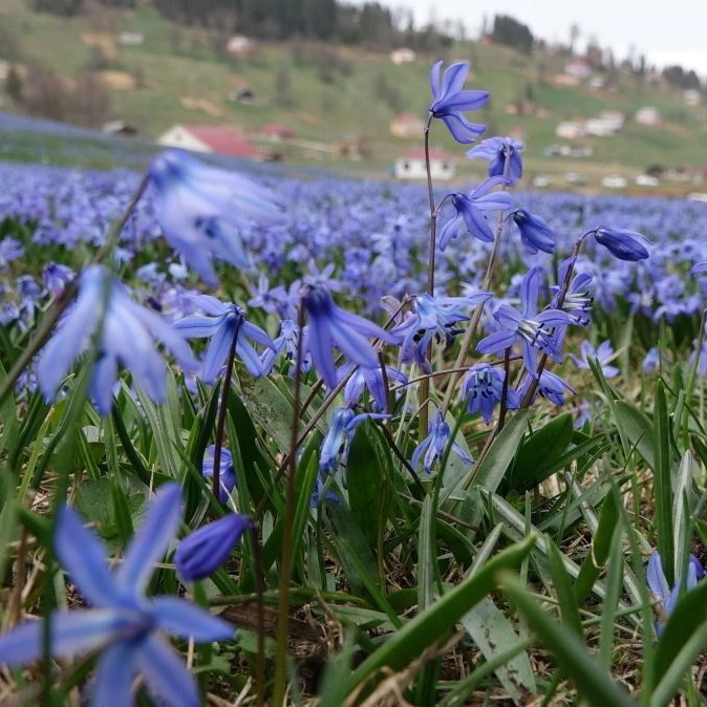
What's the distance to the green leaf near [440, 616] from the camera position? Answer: Depth: 25.5 centimetres.
